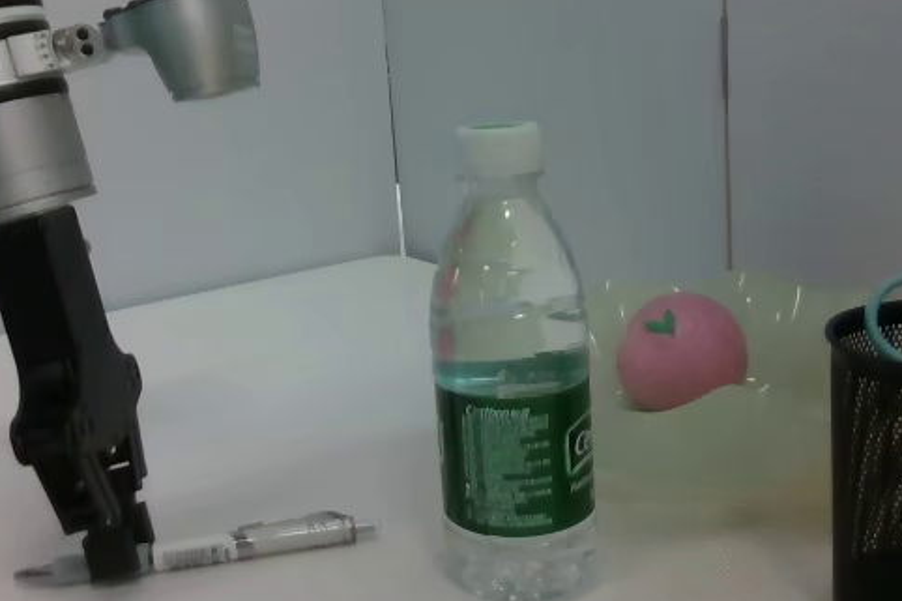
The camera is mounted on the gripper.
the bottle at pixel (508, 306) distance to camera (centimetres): 40.7
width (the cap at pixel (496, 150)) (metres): 0.019
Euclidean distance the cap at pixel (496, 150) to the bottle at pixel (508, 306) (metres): 0.056
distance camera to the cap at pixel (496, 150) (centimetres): 40.5
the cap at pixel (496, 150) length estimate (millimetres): 28
